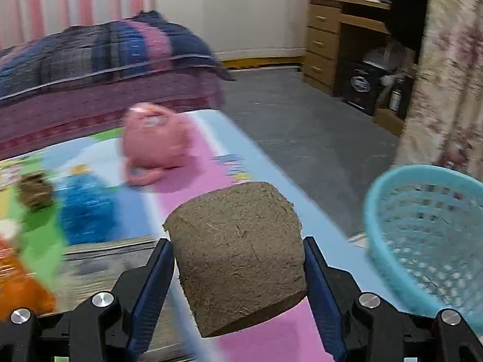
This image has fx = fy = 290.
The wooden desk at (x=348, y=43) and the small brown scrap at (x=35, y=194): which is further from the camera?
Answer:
wooden desk
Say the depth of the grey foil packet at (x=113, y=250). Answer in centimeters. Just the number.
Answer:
22.8
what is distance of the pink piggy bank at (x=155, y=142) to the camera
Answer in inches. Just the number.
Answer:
12.9
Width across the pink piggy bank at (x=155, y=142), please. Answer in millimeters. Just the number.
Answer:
89
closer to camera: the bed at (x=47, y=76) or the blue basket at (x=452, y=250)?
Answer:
blue basket
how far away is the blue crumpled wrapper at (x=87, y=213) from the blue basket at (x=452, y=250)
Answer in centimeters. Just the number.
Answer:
50.0
